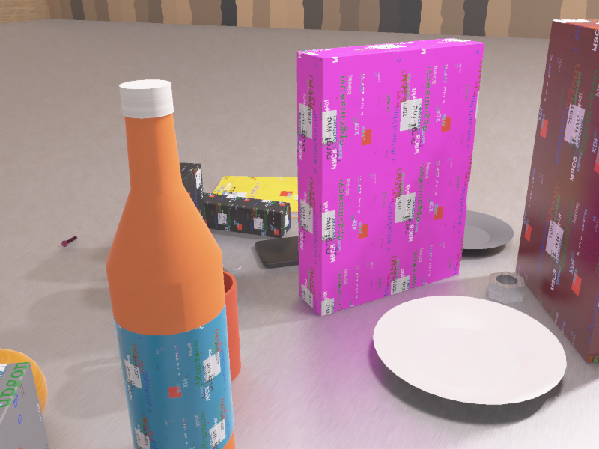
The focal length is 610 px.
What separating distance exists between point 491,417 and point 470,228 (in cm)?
40.5

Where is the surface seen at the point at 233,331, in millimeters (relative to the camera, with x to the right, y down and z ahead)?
(-62, 99, 562)

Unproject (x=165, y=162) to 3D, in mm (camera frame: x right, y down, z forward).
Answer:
(-81, -38, 366)

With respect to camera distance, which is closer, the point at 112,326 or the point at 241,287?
the point at 112,326

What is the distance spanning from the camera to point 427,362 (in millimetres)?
594

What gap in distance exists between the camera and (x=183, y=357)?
39.4 cm

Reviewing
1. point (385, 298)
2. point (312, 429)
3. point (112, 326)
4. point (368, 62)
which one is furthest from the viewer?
point (385, 298)

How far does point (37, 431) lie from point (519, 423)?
399 mm

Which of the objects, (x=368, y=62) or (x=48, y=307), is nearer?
(x=368, y=62)

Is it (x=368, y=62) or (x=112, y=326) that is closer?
(x=368, y=62)

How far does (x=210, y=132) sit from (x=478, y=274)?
0.842 metres

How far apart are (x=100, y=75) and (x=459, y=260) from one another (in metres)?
1.776

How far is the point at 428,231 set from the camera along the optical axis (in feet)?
2.348

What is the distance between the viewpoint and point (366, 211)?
65.9 centimetres

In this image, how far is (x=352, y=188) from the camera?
2.094ft

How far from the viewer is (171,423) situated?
1.353ft

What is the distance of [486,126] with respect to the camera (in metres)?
1.447

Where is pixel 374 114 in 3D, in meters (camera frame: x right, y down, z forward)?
(0.076, -0.113, 0.619)

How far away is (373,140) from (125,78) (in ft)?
5.512

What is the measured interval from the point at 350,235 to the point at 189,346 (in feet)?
0.994

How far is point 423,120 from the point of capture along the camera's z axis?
25.71 inches

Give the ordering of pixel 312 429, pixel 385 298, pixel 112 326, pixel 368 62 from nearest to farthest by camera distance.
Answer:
pixel 312 429, pixel 368 62, pixel 112 326, pixel 385 298

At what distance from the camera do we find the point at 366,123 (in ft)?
2.028
